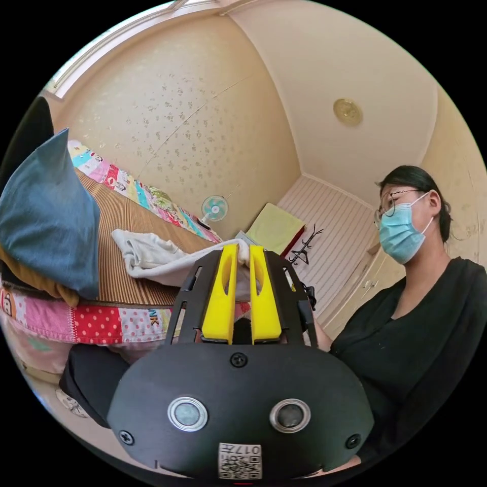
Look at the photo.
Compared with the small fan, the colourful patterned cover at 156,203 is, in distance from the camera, closer.
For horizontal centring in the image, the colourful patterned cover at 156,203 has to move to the right.
